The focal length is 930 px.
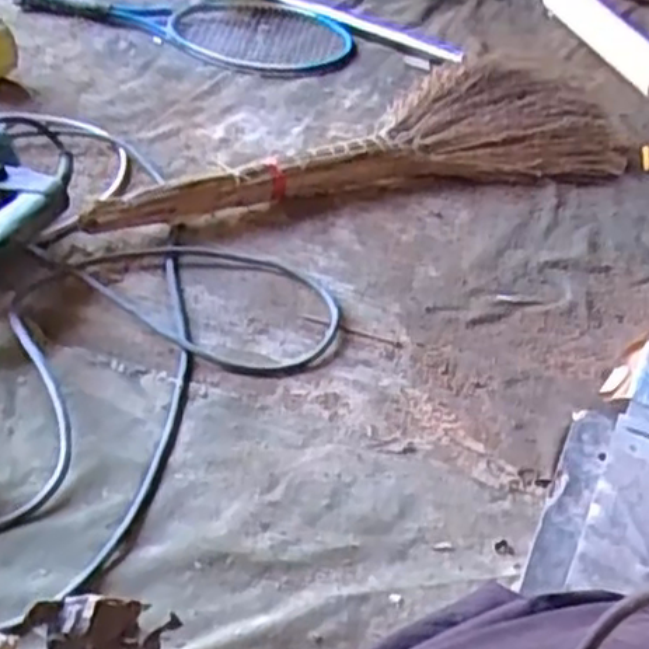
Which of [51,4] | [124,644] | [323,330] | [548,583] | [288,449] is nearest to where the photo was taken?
[124,644]

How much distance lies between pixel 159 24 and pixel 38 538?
0.951m

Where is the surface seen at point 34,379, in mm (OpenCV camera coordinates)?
(-260, 51, 849)

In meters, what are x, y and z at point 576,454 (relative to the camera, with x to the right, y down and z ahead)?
(0.226, 0.117, 0.814)

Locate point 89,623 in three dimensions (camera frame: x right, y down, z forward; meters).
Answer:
(-0.157, 0.200, 0.616)

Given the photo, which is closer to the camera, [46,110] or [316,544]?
[316,544]

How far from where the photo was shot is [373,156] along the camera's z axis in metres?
1.135

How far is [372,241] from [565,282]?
0.222 m

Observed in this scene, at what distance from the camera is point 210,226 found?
106.0cm

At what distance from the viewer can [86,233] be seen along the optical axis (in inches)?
39.87

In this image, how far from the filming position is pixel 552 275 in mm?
1045

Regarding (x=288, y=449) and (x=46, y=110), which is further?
(x=46, y=110)

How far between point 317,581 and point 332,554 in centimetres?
2.8

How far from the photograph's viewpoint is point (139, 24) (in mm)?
1440

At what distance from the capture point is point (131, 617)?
2.035 ft

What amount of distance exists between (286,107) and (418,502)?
0.702 meters

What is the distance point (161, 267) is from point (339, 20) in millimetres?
664

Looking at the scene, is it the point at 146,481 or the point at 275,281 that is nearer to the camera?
the point at 146,481

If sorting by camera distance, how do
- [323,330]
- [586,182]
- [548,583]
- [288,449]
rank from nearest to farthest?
[548,583] < [288,449] < [323,330] < [586,182]

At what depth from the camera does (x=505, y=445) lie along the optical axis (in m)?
0.835

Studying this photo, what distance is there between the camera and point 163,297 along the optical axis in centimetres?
95.3

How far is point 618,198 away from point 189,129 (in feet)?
1.818

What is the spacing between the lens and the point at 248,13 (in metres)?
1.478
